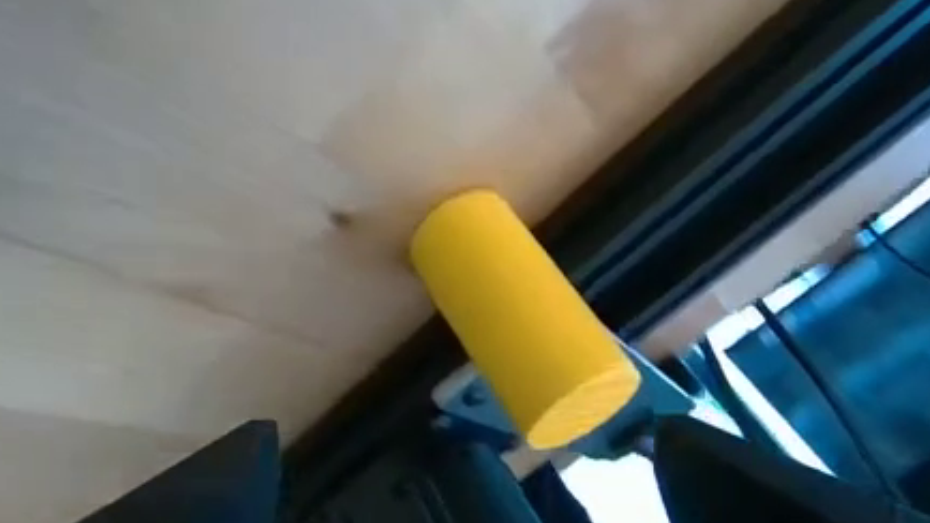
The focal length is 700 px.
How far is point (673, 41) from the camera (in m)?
0.172
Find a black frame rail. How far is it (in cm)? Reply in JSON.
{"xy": [718, 106], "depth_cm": 19.2}
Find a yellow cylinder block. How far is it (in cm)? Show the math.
Location: (523, 318)
Edge pixels: (440, 206), (597, 426)
Size in the image = sqrt((597 - 440)^2 + (426 - 206)^2) = 270 px
Real size ≈ 6.9 cm
Distance from the camera = focal length * real size / size in the image = 700 * 6.9 / 270 = 17.9 cm
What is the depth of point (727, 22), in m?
0.175
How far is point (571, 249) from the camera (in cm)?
20.9
